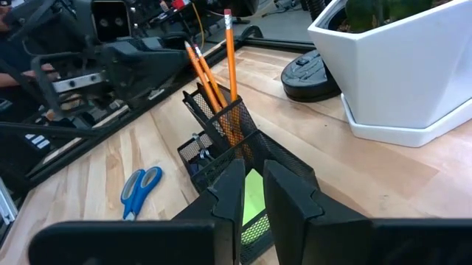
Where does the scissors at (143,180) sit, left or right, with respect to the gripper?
Left for the scissors at (143,180).
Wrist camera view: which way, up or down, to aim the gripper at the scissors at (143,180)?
Move the hand down.
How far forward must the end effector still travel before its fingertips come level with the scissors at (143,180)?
Approx. 256mm.
